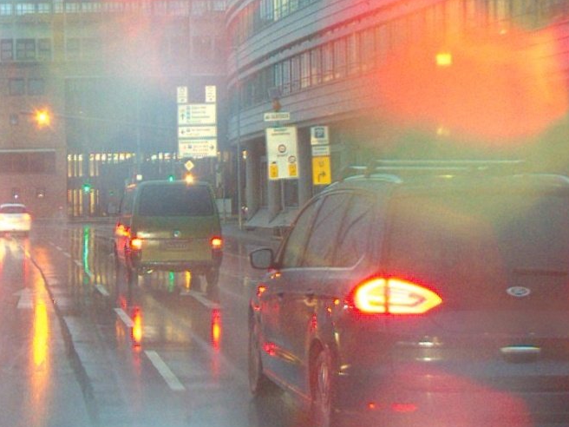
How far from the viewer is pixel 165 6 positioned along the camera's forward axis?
78736 millimetres

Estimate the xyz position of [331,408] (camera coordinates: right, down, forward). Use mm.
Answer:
(246, 985, 7571)

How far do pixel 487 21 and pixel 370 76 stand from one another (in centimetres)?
324

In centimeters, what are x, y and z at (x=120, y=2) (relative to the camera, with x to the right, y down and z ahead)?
(-918, -1136, 7845)

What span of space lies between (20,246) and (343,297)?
58.4m

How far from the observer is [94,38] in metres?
78.6

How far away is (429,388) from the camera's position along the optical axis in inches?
300

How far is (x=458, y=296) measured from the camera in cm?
768

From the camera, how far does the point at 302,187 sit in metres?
47.5

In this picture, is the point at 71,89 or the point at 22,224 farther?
the point at 71,89

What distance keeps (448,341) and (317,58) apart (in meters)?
30.7

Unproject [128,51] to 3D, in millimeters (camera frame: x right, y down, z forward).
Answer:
(-8784, -8721, 78839)

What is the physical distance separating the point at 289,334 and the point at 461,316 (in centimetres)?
91

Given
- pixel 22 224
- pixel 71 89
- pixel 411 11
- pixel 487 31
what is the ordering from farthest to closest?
pixel 71 89
pixel 22 224
pixel 411 11
pixel 487 31

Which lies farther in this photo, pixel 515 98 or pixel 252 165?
pixel 252 165

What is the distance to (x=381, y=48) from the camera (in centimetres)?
3805

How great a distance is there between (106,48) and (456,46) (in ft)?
142

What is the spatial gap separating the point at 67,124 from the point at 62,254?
705cm

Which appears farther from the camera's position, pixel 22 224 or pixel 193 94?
pixel 193 94

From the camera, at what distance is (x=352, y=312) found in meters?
7.64

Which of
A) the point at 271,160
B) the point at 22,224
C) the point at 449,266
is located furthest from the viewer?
the point at 22,224

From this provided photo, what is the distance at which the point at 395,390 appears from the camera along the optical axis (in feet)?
25.0

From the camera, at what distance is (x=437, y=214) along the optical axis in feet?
25.1
